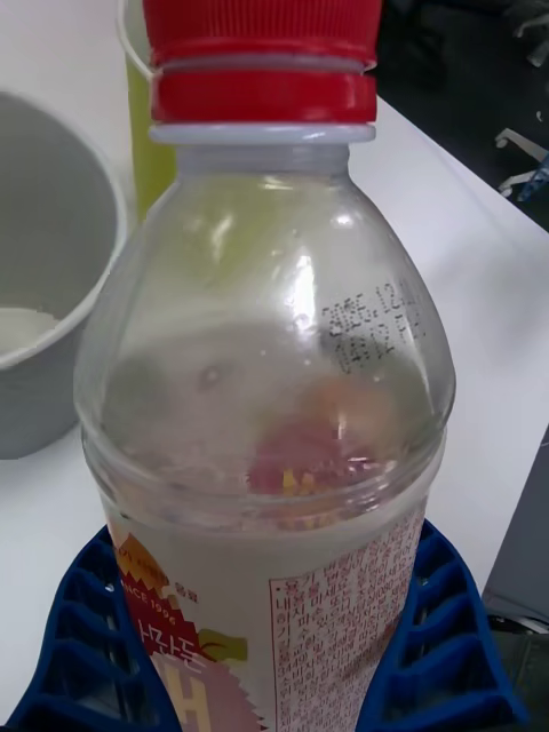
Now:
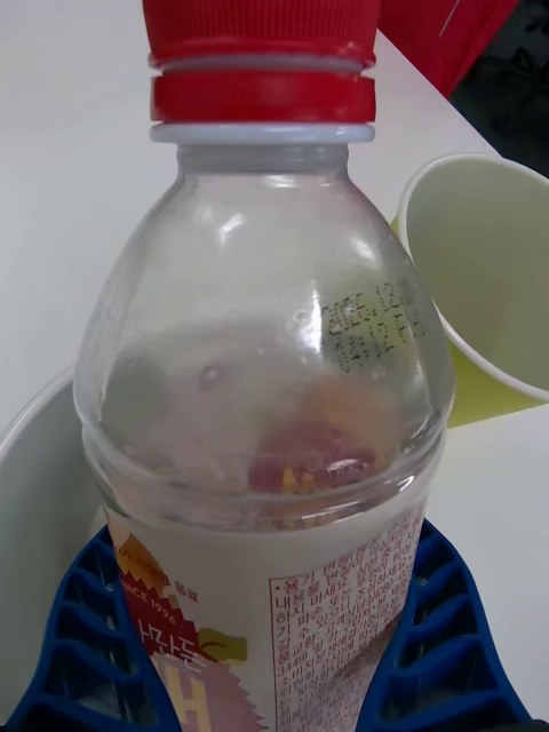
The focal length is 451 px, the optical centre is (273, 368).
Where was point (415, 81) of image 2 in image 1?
out of view
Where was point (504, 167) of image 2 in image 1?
out of view
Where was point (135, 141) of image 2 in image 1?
out of view
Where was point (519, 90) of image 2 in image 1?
[395, 41]
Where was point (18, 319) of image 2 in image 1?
out of view
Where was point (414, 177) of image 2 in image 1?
out of view
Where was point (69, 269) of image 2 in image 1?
out of view
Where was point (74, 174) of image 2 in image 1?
out of view
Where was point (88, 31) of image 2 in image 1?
out of view
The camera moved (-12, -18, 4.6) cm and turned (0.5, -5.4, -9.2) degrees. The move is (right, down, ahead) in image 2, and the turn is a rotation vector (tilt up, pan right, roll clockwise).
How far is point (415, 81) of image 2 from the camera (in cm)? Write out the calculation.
Same point in image 1: out of view, so can't triangulate
Depth by eye ≈ 74.2 cm
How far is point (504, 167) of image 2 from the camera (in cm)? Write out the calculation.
Same point in image 1: out of view, so can't triangulate
Depth by eye ≈ 35.7 cm
